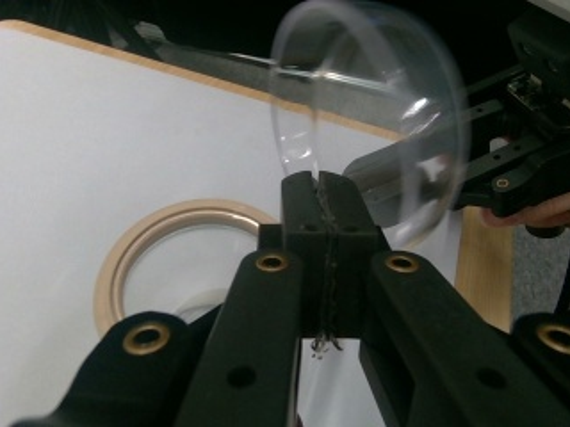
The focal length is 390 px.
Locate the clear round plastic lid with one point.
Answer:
(369,125)

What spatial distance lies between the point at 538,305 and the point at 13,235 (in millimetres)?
1086

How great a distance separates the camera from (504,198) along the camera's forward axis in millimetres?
190

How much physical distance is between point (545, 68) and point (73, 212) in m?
0.297

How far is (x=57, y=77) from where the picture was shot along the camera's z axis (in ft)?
1.217

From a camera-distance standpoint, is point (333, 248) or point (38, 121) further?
point (38, 121)

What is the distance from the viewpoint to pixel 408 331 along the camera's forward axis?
0.060 meters

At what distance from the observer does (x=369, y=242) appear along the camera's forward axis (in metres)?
0.087

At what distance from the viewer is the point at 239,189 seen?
30.0 centimetres

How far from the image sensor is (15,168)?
299mm

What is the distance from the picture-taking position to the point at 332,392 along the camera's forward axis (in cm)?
21.4

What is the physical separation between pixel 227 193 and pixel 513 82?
0.200m

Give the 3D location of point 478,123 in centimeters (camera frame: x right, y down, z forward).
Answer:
(10.8, -5.0, 21.3)

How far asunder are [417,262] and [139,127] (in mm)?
311

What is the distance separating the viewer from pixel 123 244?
6.13 inches

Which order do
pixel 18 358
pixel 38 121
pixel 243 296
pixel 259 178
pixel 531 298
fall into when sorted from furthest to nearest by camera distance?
pixel 531 298 → pixel 38 121 → pixel 259 178 → pixel 18 358 → pixel 243 296

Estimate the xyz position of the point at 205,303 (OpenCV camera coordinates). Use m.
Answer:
(-0.049, 0.056, 0.241)

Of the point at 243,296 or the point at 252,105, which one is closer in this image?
the point at 243,296
